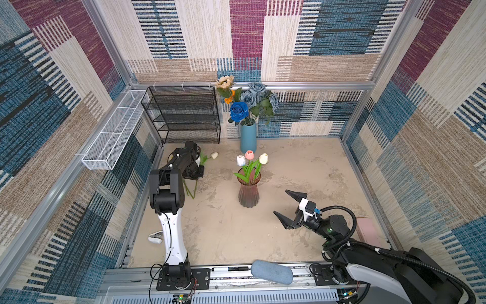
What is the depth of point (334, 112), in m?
1.154
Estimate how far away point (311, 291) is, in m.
0.730
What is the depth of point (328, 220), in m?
0.623
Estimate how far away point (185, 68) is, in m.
0.913
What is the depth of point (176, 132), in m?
1.213
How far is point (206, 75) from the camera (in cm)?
94.5
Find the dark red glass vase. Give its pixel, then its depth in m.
(248, 197), 0.870 m
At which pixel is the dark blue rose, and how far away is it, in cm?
(239, 110), 71.7 cm
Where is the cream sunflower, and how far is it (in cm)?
(224, 82), 86.9 cm
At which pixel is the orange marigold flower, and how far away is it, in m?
(228, 100), 0.960 m
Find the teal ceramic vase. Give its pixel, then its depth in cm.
(248, 136), 106.8 cm
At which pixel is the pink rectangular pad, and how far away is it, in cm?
(368, 233), 83.7 cm
